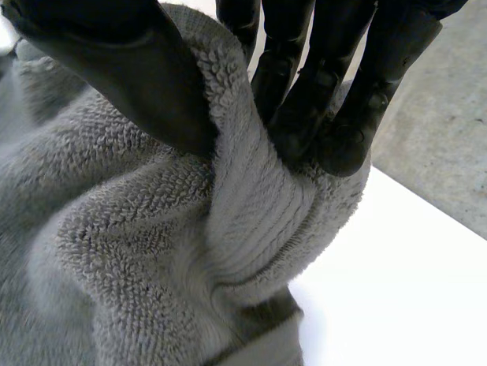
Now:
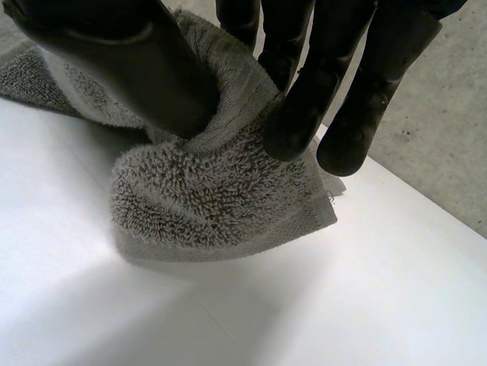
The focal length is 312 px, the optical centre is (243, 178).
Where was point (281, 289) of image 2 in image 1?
out of view
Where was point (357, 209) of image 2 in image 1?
[433, 294]
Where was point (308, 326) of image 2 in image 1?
out of view
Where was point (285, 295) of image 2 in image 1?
out of view
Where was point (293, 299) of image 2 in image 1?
out of view
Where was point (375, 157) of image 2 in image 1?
[450, 212]
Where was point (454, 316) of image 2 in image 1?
out of view
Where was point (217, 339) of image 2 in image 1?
out of view
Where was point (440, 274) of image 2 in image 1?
out of view
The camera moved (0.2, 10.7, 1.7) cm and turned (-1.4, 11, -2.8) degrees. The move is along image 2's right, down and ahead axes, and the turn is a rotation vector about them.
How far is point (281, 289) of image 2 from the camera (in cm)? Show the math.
Same point in image 1: out of view, so can't triangulate
Depth by eye ≈ 25.2 cm
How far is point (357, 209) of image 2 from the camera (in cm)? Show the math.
Same point in image 1: (433, 294)
Lens distortion: small
With the camera's turn undone = (433, 294) rotated by (1.4, -11, 2.8) degrees = (353, 283)
Disparity in y = 283 − 209 = 74 px
Pixels from centre = 283 − 178 = 105 px
Depth = (focal length × move down − pixels from centre × move ahead) ÷ disparity = (312 × 10.7 − 105 × 1.7) ÷ 74 = (3338.4 − 178.5) ÷ 74 = 3159.9 ÷ 74 = 42.7 cm
